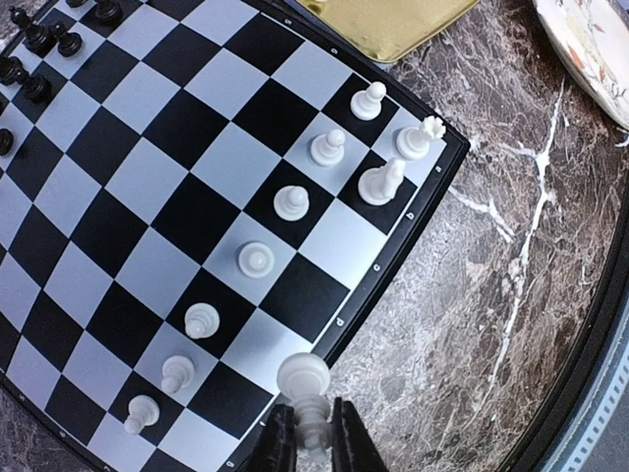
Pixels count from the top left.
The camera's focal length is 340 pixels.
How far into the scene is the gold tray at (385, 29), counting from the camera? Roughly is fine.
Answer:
0.19 m
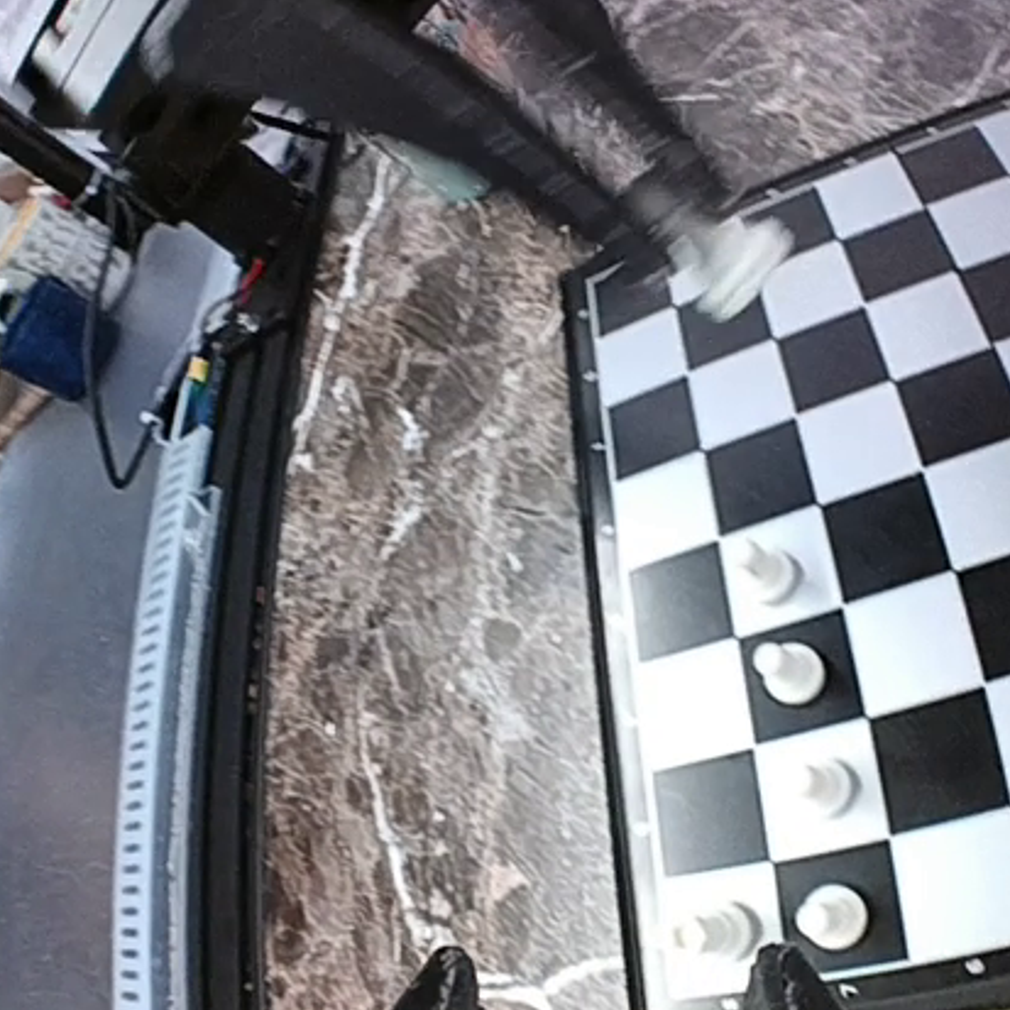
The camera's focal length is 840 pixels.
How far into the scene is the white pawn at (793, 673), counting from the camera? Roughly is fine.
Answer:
0.21 m
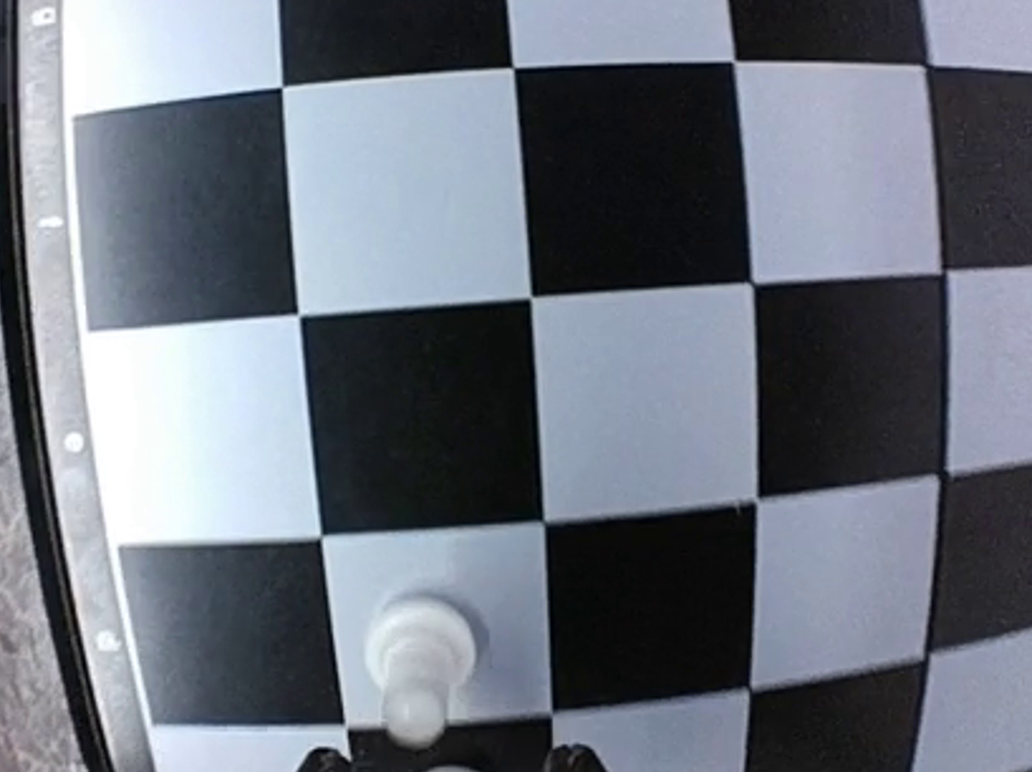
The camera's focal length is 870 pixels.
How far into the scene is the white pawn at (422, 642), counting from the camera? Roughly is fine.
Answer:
0.12 m
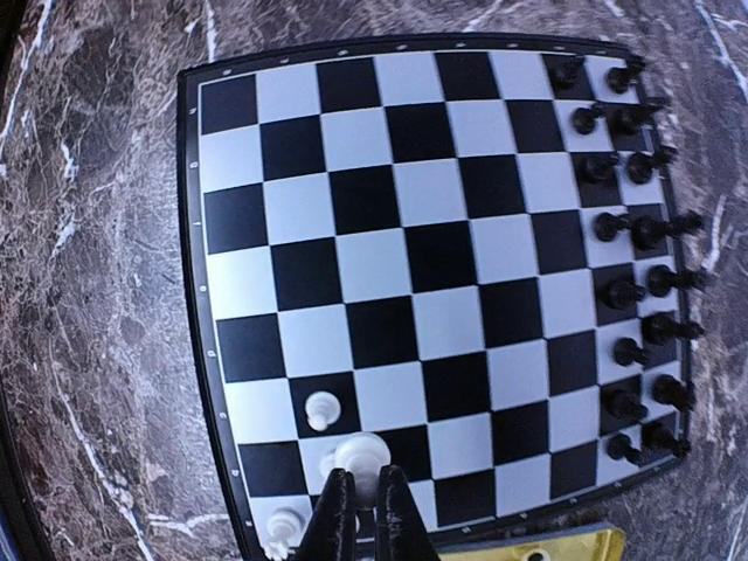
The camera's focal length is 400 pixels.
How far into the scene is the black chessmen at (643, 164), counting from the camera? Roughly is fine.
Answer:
0.18 m
